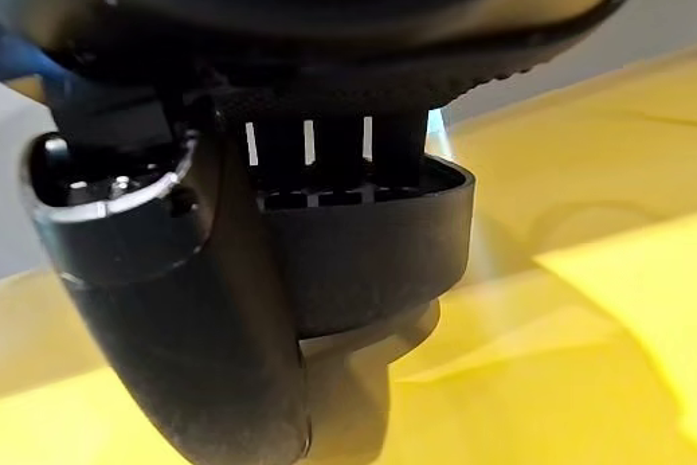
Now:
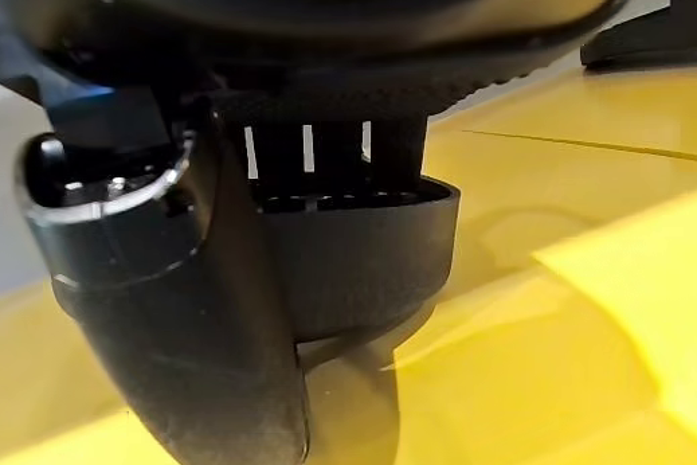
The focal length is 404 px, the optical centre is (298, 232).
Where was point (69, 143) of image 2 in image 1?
on the gripper
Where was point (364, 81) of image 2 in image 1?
on the gripper
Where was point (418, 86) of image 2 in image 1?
on the gripper
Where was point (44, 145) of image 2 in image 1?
on the gripper
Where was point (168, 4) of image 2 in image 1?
on the gripper
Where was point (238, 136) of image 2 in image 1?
on the gripper
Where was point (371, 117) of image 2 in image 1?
on the gripper
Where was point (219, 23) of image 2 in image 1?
on the gripper
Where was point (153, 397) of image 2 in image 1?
on the gripper
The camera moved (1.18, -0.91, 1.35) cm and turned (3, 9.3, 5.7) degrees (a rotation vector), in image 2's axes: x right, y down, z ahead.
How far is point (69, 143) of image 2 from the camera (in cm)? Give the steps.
Match in image 1: it moves with the camera, so can't triangulate
Estimated depth ≈ 5.5 cm
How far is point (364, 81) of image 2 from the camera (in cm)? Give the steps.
Match in image 1: it moves with the camera, so can't triangulate
Estimated depth ≈ 5.8 cm
